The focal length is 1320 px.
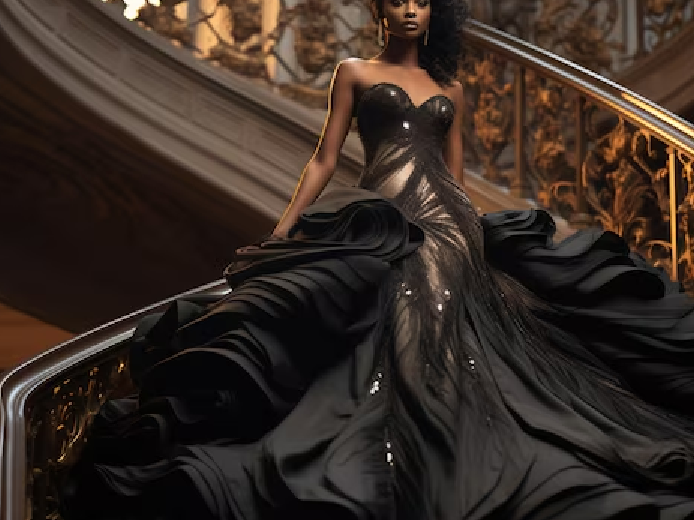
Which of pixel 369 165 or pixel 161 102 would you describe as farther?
pixel 161 102

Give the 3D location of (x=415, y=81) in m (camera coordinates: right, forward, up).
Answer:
(0.20, 3.79, 0.51)

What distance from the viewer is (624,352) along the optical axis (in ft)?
10.4

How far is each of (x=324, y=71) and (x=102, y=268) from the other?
163 centimetres

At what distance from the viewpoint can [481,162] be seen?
594cm

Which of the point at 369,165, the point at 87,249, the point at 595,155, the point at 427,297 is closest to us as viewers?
the point at 427,297

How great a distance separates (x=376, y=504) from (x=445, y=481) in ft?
0.51

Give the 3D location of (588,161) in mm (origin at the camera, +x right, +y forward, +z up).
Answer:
(962, 5260, 394)

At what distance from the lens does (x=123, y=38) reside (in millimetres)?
5971

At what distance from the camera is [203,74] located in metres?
5.98

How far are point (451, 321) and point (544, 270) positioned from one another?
395mm

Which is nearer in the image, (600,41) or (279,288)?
(279,288)

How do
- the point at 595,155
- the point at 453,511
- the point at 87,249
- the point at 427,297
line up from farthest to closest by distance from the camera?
the point at 87,249
the point at 595,155
the point at 427,297
the point at 453,511

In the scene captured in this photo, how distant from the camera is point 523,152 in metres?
5.64

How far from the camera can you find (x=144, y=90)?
5.94m

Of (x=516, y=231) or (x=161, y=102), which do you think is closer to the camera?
(x=516, y=231)

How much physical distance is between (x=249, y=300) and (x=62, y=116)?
127 inches

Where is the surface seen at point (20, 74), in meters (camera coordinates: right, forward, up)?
(-1.42, 5.80, 0.81)

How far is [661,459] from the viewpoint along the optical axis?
8.88 ft

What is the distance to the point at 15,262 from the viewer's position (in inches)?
274

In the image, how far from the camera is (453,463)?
272cm

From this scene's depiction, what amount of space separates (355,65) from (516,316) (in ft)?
3.16

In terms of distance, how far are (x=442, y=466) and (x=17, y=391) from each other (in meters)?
1.43
